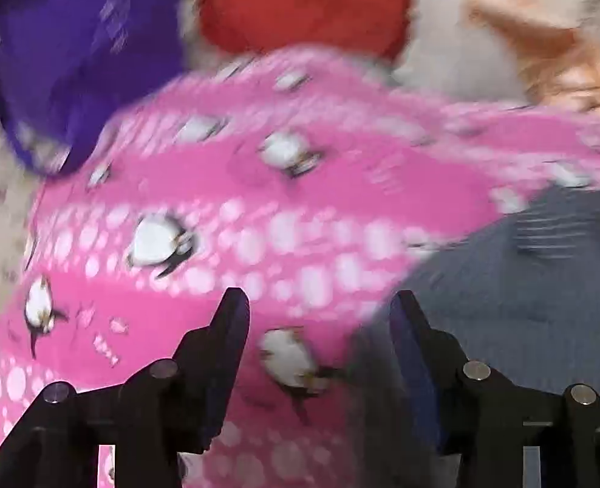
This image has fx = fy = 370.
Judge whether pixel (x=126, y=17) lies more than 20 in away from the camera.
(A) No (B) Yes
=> (A) No
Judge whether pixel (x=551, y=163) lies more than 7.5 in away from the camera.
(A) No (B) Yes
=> (B) Yes
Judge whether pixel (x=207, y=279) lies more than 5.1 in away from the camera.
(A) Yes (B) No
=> (A) Yes
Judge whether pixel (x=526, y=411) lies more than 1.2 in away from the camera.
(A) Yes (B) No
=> (A) Yes
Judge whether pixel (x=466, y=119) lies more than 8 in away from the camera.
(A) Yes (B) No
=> (A) Yes
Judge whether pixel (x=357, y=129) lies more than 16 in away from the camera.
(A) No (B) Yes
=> (A) No
